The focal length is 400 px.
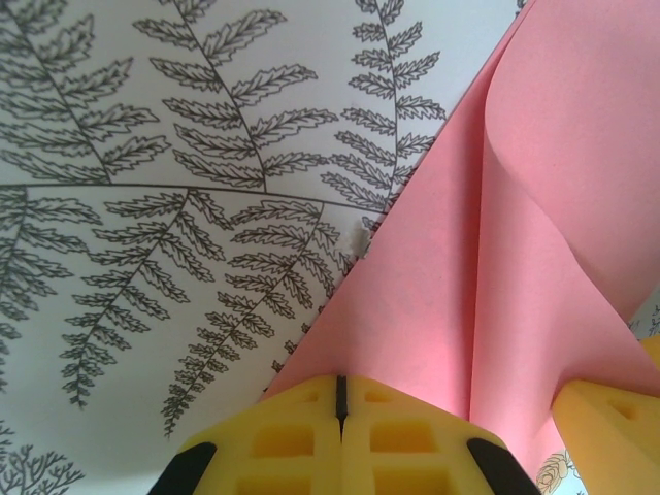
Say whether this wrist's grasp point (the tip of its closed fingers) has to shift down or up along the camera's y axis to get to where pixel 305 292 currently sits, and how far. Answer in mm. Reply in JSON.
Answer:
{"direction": "up", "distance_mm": 25}

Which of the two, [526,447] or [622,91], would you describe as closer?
[622,91]

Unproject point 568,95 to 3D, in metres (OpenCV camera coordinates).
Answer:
(0.053, -0.034, 0.089)

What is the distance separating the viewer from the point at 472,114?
0.270ft

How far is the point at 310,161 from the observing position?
0.241 ft

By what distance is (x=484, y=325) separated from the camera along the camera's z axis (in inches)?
3.93

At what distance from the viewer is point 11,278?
0.063 m

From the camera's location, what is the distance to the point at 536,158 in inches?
3.63

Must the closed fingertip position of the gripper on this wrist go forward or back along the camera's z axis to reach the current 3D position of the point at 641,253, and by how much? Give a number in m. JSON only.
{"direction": "forward", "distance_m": 0.026}

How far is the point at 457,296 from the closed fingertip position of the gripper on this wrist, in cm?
3.6

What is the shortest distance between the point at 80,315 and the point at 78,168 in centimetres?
2.5

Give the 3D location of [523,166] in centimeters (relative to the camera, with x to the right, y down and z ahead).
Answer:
(4.3, -1.9, 9.1)

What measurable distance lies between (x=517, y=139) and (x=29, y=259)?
0.314 ft

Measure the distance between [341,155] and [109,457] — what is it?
7.5 centimetres

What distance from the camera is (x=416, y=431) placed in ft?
0.230

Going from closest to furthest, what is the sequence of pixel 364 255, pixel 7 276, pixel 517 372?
pixel 7 276, pixel 364 255, pixel 517 372

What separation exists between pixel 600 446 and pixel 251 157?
102 millimetres

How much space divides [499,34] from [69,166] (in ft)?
0.264

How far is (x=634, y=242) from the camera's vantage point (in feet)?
0.382

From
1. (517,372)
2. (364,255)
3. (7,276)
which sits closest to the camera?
(7,276)

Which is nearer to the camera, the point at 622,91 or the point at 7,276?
the point at 7,276

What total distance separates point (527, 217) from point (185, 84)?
0.077 metres

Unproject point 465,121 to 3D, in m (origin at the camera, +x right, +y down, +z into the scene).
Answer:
(0.027, -0.026, 0.082)

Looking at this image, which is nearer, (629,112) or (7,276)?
(7,276)

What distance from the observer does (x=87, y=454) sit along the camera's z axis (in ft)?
0.255

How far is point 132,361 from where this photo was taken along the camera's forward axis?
74 mm

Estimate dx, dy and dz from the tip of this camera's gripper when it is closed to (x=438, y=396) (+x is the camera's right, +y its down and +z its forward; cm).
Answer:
(2.6, 0.5, 1.2)
